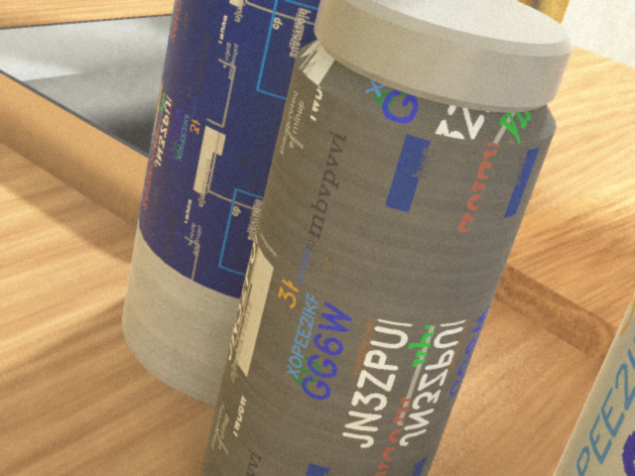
<question>I wonder if point [479, 359] is further away from the camera than the jar at [384, 233].</question>
<answer>Yes</answer>
<question>I wonder if point [547, 369] is further away from the camera than point [416, 53].</question>
<answer>Yes</answer>
<question>I wonder if point [524, 466] is further away from the camera than point [607, 331].</question>
<answer>No</answer>
<question>I wonder if point [33, 69] is further away from the camera than point [432, 437].</question>
<answer>Yes</answer>
<question>Work out how far point [479, 359] is from the jar at [384, 233].</question>
<answer>Around 176 millimetres</answer>
<question>Estimate the real-world distance between point [607, 331] and point [416, 53].</question>
<answer>Around 225 millimetres</answer>
